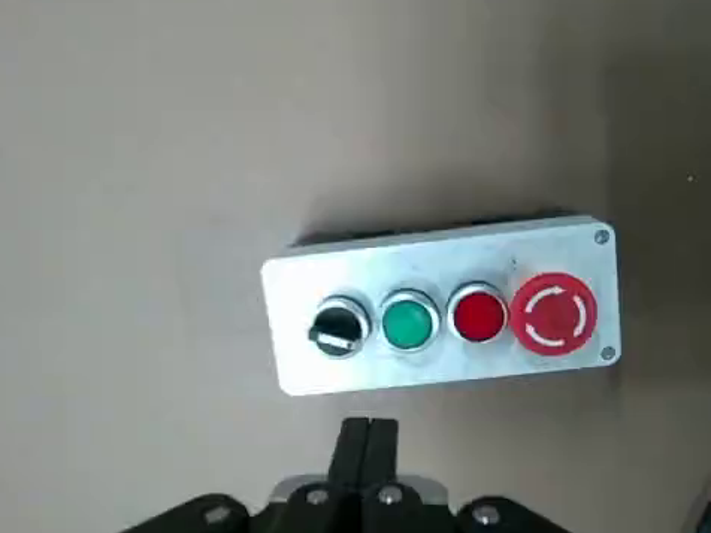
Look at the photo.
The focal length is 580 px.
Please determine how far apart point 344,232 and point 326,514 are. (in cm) About 24.4 cm
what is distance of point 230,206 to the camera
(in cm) About 35.0 cm
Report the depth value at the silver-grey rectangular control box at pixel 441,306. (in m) About 0.275 m
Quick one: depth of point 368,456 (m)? About 0.132 m
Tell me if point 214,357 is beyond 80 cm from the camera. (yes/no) No
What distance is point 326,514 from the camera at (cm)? About 10.9 cm
